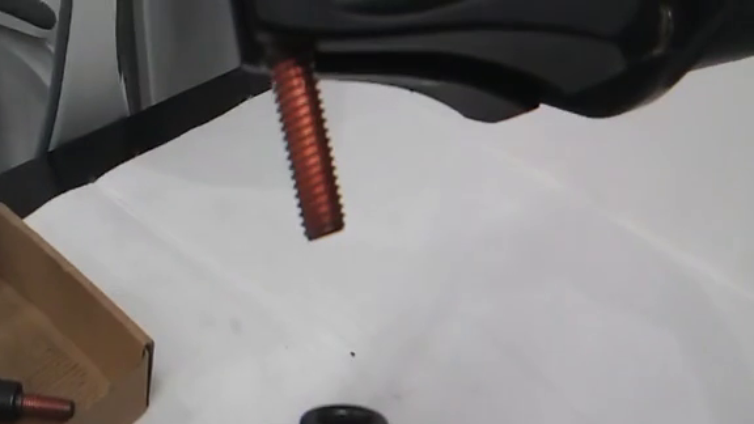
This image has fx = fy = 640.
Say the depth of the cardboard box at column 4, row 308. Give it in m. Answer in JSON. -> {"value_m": 0.396}
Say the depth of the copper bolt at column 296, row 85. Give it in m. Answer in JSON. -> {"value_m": 0.118}
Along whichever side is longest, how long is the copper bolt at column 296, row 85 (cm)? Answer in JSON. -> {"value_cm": 3.2}
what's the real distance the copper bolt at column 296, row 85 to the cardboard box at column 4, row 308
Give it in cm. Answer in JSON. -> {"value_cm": 34.3}
